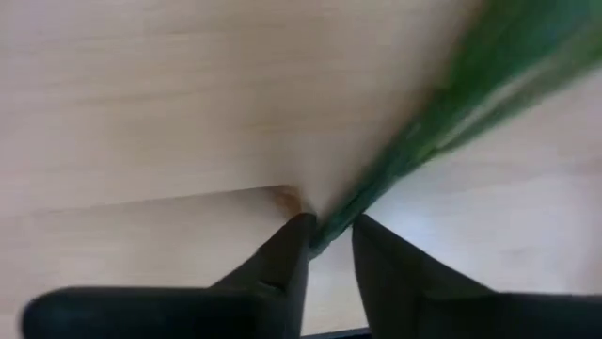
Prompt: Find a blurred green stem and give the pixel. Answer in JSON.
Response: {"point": [442, 123]}

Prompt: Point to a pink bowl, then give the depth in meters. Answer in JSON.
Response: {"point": null, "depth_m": null}

